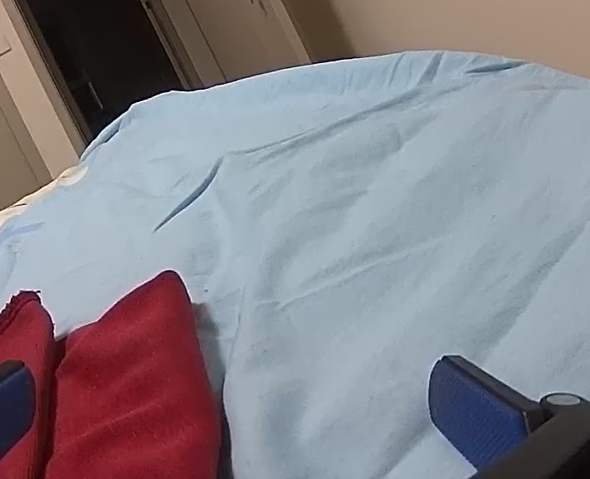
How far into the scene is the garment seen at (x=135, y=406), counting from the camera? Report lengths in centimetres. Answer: About 16.3 centimetres.
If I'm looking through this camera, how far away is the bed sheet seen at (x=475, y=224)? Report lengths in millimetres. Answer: 198 millimetres or so.
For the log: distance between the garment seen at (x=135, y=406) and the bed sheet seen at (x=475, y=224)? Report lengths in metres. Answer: About 0.120 metres apart.
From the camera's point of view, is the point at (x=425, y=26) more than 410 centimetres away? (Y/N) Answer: N
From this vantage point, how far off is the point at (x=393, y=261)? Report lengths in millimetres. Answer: Roughly 211 millimetres.
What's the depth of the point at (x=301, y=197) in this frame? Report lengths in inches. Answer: Estimated at 12.2 inches.
